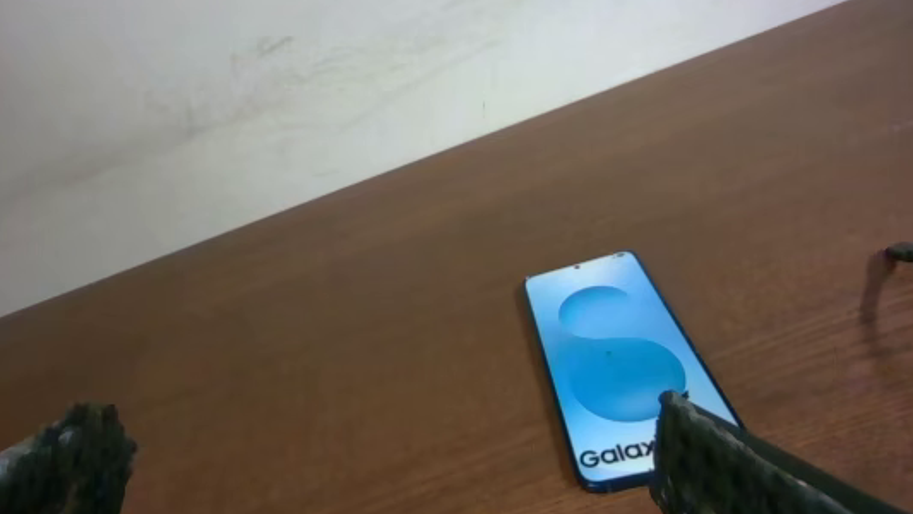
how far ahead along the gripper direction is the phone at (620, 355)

Roughly 0.17 m ahead of the tips.

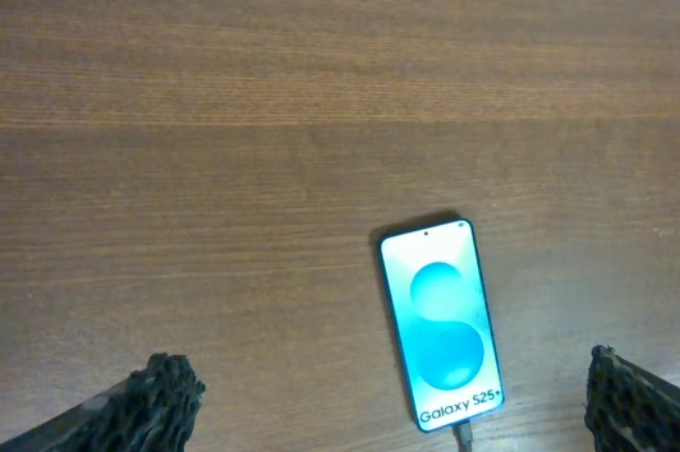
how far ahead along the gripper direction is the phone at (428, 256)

Roughly 0.20 m ahead of the tips.

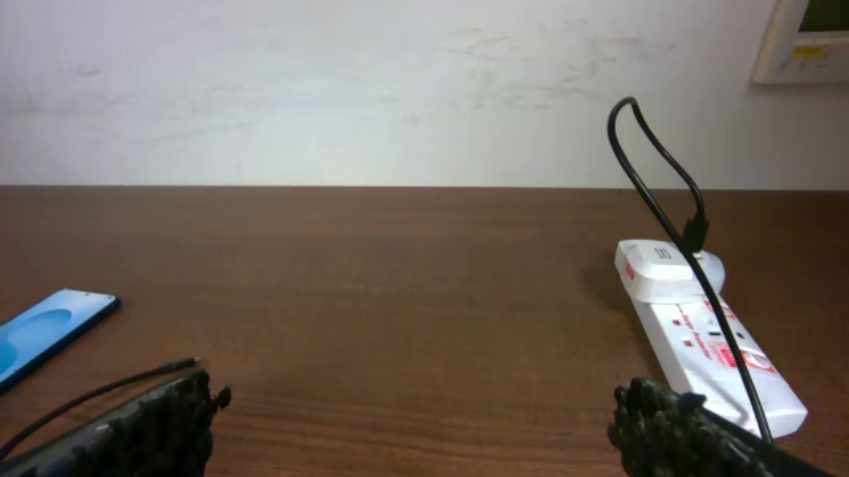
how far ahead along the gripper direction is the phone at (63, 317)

Roughly 0.25 m ahead of the tips.

